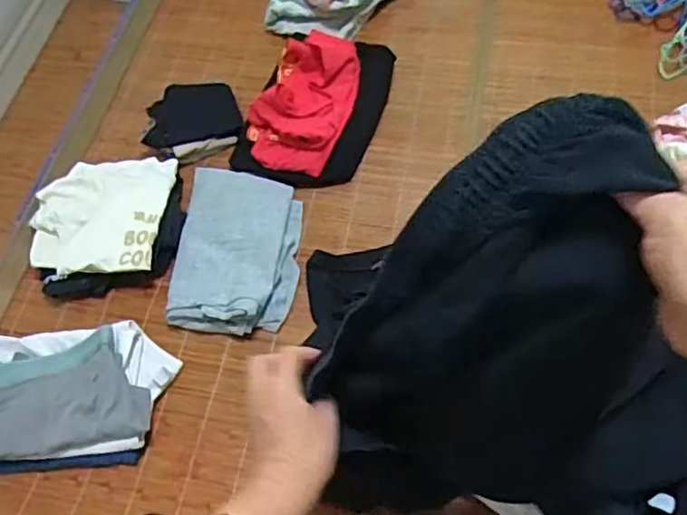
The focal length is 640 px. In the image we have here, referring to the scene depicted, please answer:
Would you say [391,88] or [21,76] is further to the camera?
[21,76]

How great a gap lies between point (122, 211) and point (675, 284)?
2.958 feet

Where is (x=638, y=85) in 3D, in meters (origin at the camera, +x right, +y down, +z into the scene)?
(0.534, -0.311, 1.153)

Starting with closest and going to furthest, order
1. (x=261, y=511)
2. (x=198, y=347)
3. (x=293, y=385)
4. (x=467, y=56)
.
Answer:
(x=261, y=511) < (x=293, y=385) < (x=198, y=347) < (x=467, y=56)

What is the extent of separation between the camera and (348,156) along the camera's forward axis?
3.623 ft

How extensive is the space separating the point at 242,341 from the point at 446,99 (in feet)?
1.906

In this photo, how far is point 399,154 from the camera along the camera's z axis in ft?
3.682

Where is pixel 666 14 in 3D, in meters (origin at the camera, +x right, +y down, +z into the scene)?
(0.605, -0.454, 1.193)

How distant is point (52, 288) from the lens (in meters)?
1.005

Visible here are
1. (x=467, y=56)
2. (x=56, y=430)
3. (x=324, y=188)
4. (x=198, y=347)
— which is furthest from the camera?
(x=467, y=56)

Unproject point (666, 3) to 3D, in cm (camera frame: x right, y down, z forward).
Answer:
(60.6, -47.7, 119.5)

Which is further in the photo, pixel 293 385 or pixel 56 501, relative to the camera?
pixel 56 501

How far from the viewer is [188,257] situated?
1003mm

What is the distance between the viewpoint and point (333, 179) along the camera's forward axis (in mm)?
1096

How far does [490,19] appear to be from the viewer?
127.2cm

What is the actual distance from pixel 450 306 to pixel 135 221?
2.440 ft

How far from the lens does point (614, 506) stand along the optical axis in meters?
0.729

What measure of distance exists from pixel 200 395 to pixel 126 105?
63.6 centimetres

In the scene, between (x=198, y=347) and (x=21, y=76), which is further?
(x=21, y=76)

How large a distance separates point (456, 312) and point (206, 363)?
0.633 m

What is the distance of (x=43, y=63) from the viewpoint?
204.5cm

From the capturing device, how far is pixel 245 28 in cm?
131.6

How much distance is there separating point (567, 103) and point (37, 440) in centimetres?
82.1
